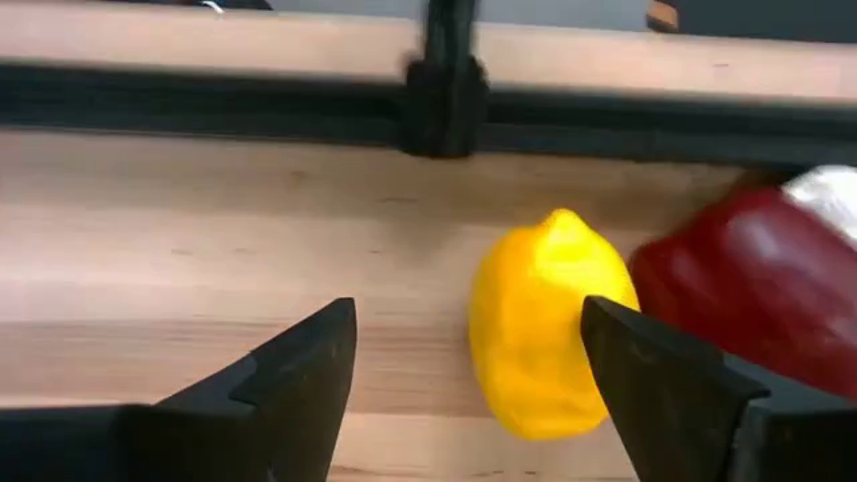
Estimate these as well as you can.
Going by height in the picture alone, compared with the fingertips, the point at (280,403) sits lower.
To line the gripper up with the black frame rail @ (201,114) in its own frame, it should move 9 cm to the left and 5 cm up.
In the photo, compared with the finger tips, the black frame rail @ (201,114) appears higher.
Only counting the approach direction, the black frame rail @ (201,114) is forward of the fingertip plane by 5 cm.
